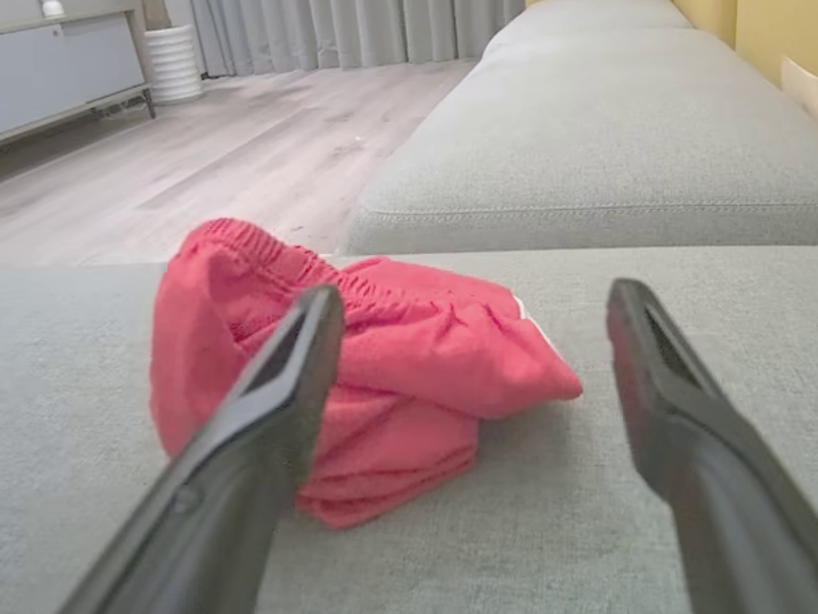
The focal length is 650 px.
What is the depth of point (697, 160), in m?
0.665
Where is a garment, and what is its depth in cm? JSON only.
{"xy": [449, 359], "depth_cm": 22.7}
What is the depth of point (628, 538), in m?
0.224
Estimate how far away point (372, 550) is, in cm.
23.1
